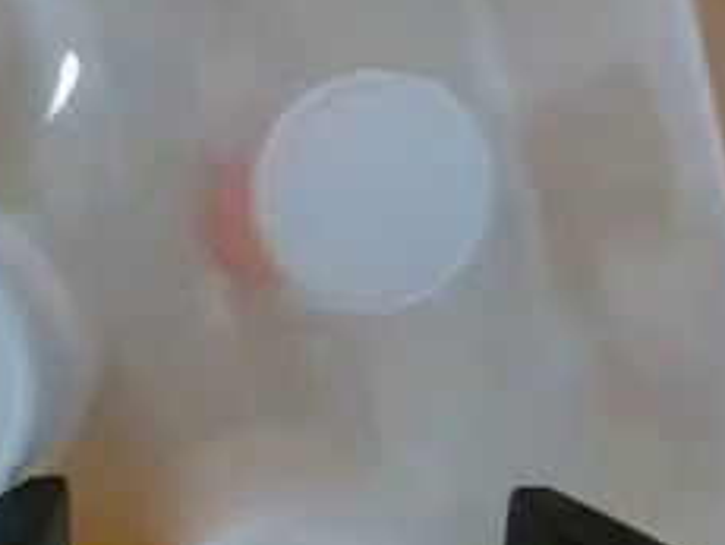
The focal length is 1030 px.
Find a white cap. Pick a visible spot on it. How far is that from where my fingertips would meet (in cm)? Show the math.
Where the fingertips would meet: at (307, 540), depth ≈ 11.0 cm
White cap: at (376, 152), depth ≈ 11.4 cm
Ahead = object depth - fingertip depth = 11.4 - 11.0 = 0.4 cm
Right of the fingertips ≈ 0.8 cm
Down from the fingertips ≈ -4.2 cm
Distance = √(ahead² + right² + down²) = √(0.4² + 0.8² + (-4.2)²) = 4.3 cm
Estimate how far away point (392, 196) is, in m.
0.11
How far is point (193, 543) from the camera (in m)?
0.18
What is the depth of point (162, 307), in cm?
17.8
